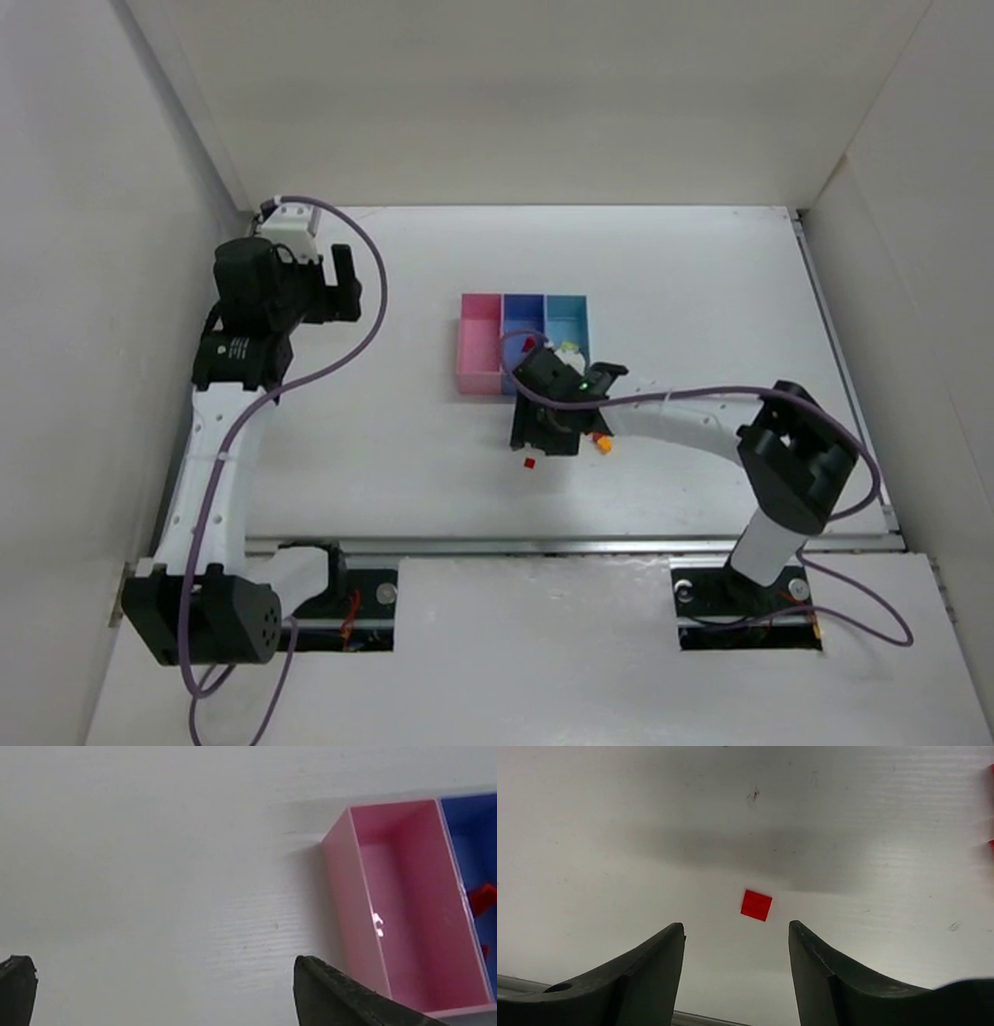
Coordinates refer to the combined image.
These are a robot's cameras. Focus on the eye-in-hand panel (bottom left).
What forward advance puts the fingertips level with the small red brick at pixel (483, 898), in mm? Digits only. 190
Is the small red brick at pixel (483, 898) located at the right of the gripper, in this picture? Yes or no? Yes
